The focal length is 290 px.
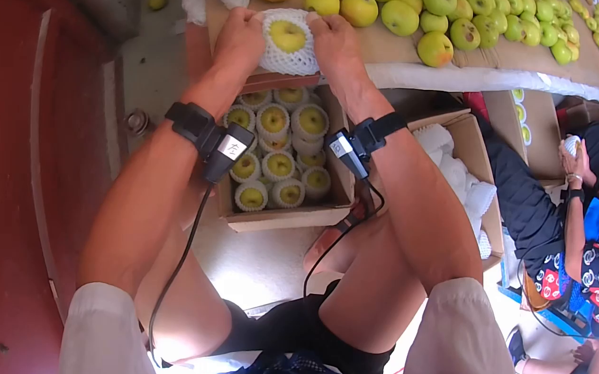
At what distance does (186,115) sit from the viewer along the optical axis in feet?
0.888

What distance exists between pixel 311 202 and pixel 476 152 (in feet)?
1.497

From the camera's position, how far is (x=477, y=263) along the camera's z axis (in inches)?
10.68

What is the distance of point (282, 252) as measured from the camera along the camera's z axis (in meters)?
0.806

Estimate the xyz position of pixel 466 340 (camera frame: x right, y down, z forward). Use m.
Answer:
(0.154, 0.131, 0.202)

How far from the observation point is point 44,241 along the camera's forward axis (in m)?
0.355

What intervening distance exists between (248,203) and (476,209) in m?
0.574

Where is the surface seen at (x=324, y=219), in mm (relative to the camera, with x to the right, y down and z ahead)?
(51, 65, 586)

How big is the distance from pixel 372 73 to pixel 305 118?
0.880ft

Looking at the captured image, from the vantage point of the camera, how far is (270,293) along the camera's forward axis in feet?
2.597

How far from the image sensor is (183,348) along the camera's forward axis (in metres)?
0.359

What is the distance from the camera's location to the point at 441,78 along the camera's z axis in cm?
44.6

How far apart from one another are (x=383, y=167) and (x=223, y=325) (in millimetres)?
335

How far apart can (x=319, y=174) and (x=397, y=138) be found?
42.8 centimetres

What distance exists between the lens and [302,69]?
0.362 m

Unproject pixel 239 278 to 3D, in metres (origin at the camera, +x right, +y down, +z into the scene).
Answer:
(-0.167, 0.258, 0.783)

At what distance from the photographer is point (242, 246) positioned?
0.796 meters
